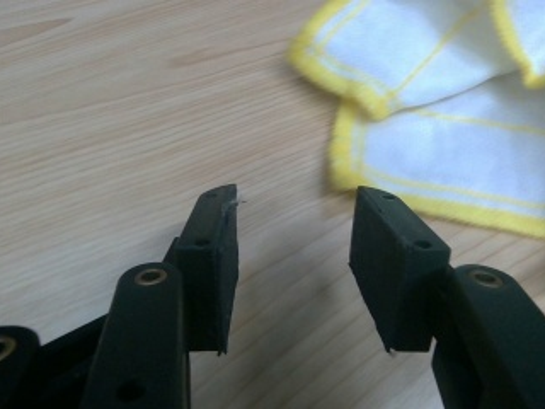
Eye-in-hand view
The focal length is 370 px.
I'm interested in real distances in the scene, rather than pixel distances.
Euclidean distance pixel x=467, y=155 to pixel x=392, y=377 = 9 centimetres.
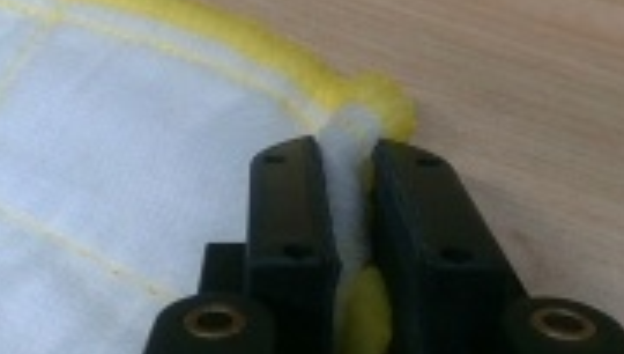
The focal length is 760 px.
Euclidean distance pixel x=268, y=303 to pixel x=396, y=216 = 2 centimetres.
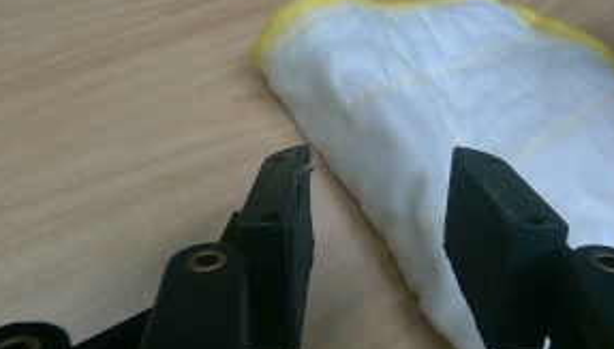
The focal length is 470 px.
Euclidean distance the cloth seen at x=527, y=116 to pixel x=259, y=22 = 11 centimetres.
